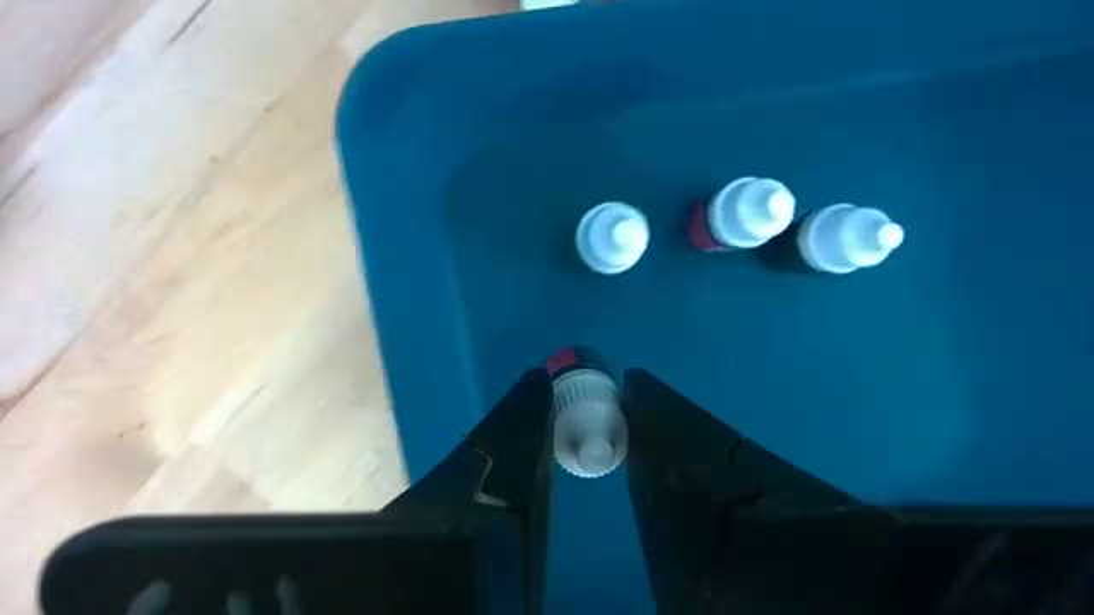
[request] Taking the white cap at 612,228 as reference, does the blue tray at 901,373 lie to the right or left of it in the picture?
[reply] Right
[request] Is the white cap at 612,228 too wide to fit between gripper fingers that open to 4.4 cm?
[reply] No
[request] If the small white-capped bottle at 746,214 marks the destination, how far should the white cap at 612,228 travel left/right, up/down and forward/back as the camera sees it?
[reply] 3.2 cm right, 0.3 cm up, 0.1 cm forward
